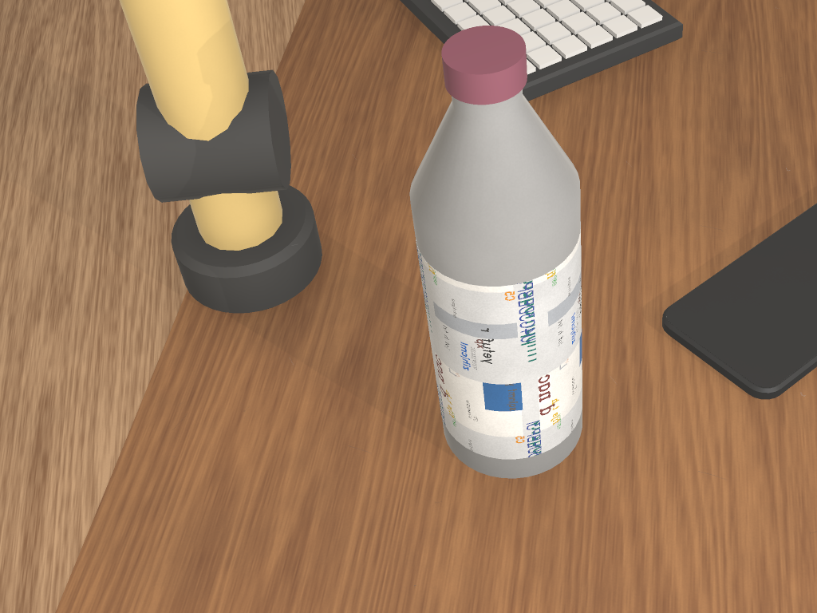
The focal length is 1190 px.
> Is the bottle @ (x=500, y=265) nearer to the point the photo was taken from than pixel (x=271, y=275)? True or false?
true
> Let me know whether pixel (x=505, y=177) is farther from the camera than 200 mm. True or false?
true
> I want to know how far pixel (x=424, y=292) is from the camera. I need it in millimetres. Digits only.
499
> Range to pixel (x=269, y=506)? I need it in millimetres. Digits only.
558
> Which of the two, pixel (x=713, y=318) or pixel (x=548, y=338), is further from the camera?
pixel (x=713, y=318)
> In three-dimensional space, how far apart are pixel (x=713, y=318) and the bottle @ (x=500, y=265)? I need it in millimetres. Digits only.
186
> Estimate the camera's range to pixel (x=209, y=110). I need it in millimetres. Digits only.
564
